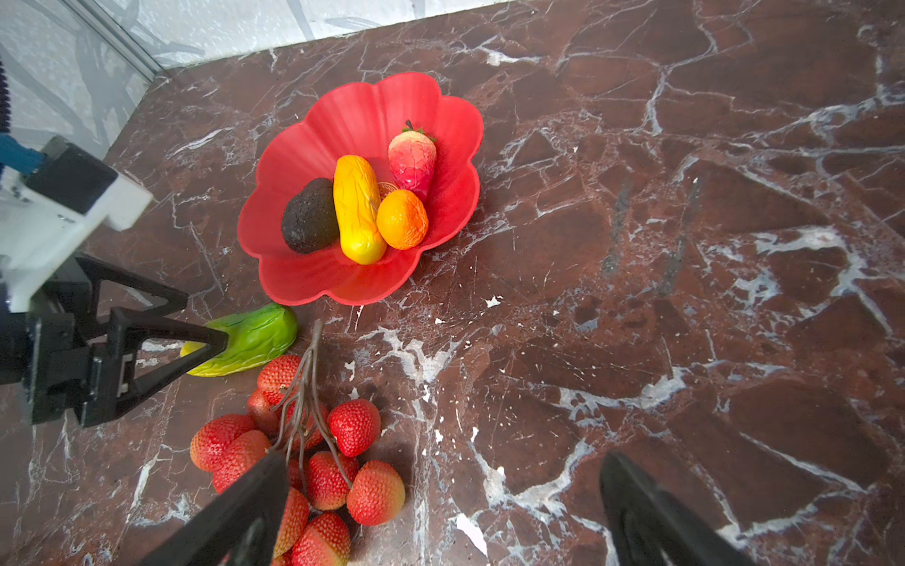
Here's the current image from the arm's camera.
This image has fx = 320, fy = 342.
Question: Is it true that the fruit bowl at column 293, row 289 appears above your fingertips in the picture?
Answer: Yes.

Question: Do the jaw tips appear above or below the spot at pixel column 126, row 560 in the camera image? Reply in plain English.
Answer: In the camera image, the jaw tips are above the spot at pixel column 126, row 560.

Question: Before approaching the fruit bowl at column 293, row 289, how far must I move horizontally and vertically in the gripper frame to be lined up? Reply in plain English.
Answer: It's 130 mm left and 46 mm down in the gripper's frame.

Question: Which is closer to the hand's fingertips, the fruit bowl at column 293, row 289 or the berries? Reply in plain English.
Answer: The answer is the berries.

